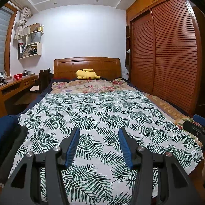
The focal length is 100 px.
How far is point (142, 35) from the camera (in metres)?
1.223

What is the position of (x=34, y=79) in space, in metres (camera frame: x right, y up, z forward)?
(-1.422, 0.490, 1.644)

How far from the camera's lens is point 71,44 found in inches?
68.41

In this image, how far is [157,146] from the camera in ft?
1.292

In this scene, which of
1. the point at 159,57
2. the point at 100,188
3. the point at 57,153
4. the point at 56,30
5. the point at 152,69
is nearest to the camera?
the point at 57,153

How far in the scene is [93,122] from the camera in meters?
0.607

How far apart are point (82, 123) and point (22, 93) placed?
1459 mm

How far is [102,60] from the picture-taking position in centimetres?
194.4

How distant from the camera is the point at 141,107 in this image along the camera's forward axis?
0.796 m

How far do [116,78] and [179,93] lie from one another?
4.180ft

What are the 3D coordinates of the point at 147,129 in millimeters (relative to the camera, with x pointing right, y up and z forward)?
(277, -160, 529)

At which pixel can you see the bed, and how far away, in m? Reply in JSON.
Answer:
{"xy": [87, 66], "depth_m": 1.885}

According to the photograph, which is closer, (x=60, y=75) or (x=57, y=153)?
(x=57, y=153)

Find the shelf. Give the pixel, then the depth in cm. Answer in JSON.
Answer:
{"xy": [30, 47], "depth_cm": 135.5}

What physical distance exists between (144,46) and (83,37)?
4.247 ft

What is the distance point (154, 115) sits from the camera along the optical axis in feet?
2.207

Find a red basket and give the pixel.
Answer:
[17,76]

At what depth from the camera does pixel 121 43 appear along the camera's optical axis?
1.930 metres

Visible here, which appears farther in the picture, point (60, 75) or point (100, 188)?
point (60, 75)

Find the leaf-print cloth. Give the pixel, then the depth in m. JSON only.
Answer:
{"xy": [100, 113], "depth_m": 0.708}

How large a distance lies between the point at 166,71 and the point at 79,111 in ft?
3.399
